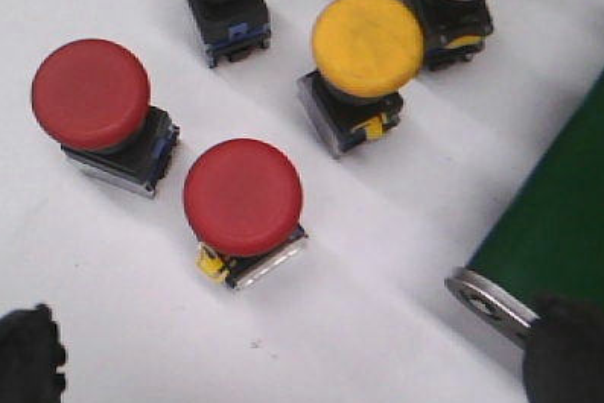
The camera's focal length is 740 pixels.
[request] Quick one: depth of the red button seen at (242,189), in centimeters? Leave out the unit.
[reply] 23.7
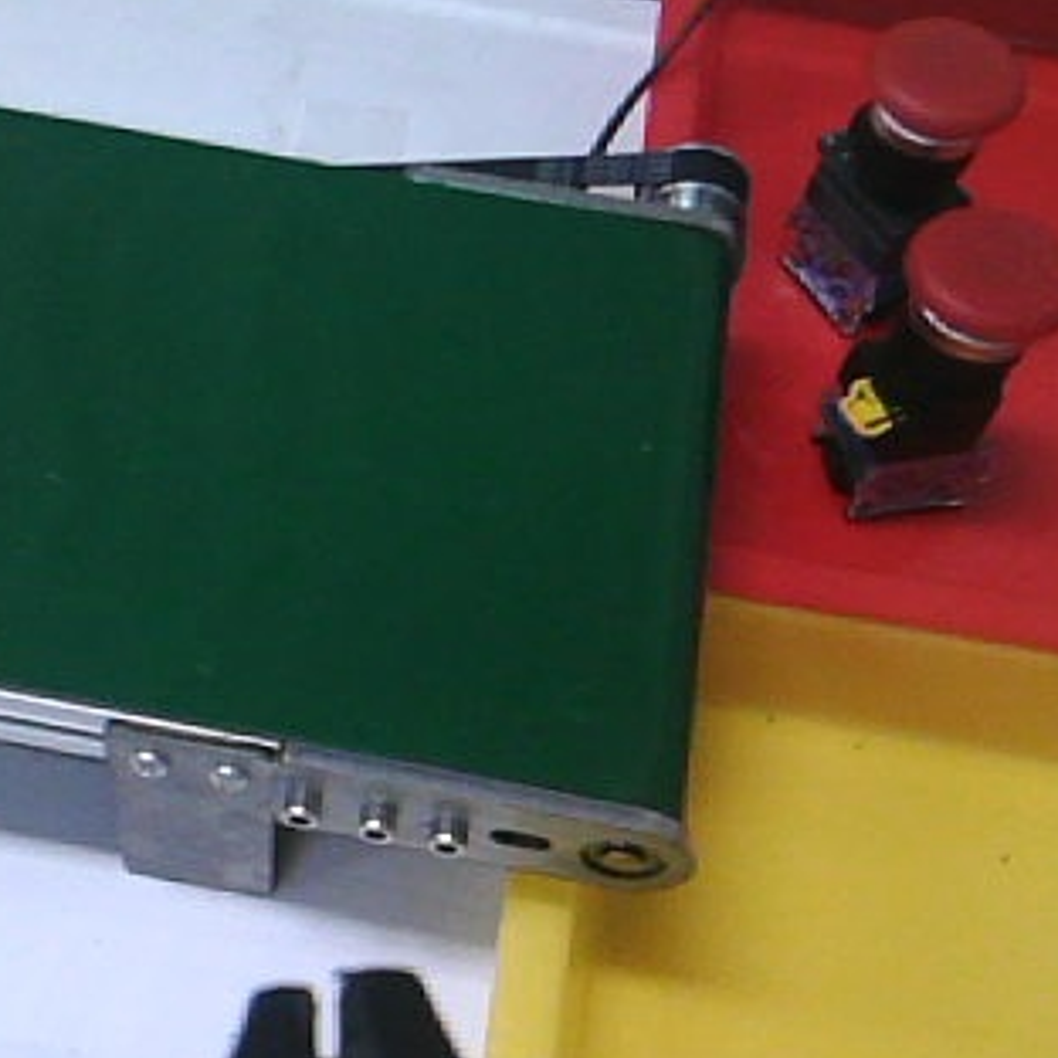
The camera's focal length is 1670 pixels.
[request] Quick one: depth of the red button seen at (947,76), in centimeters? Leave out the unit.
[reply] 40.6
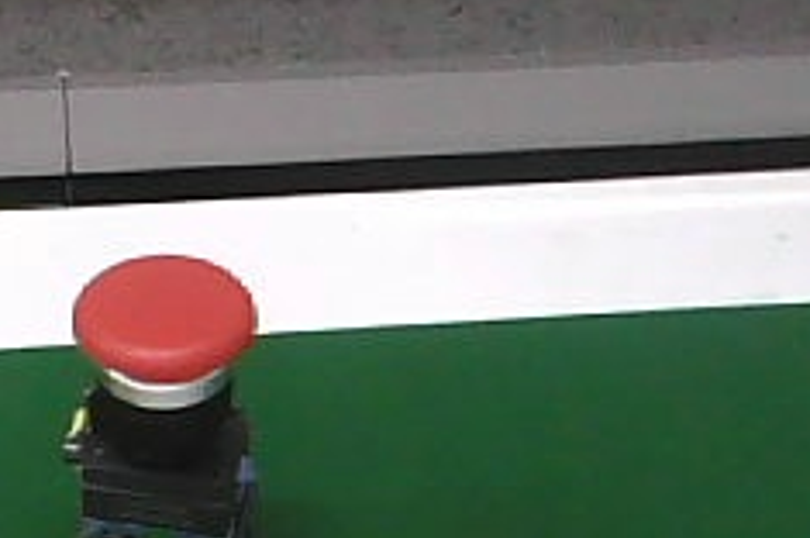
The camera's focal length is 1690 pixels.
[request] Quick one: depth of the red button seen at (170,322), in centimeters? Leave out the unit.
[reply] 34.0
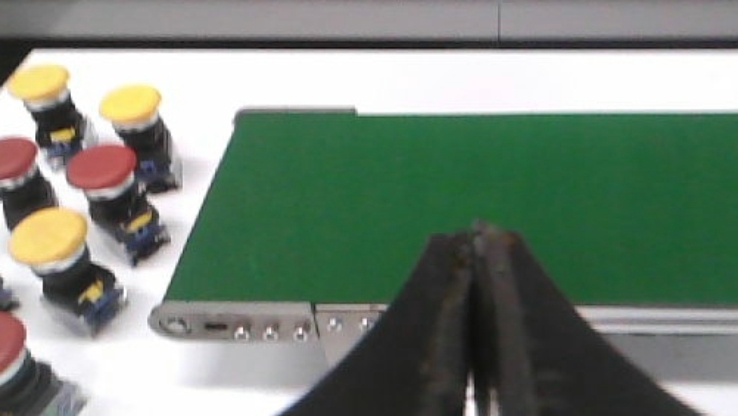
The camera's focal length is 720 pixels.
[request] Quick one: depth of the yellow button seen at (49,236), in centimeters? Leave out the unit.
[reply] 38.3
